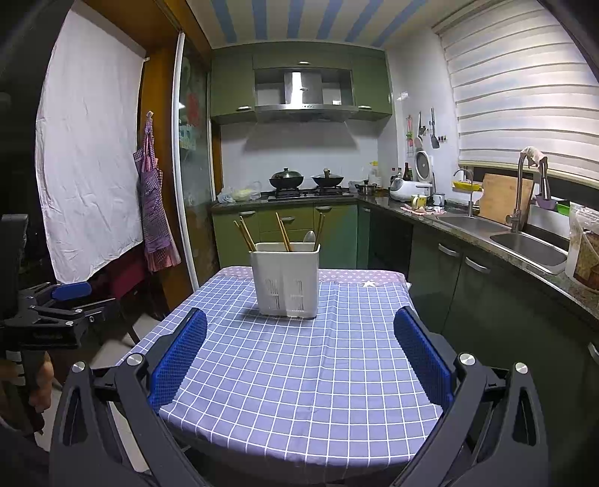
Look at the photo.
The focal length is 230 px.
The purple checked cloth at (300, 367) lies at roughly 14.4 inches from the camera.
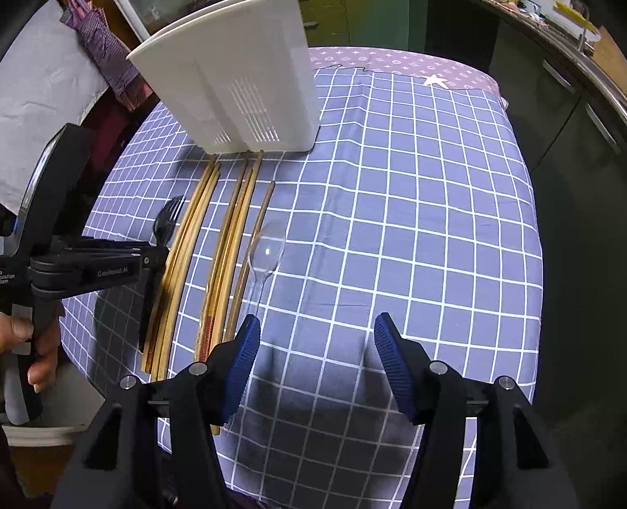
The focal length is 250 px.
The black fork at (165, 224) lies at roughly 9.4 inches from the camera.
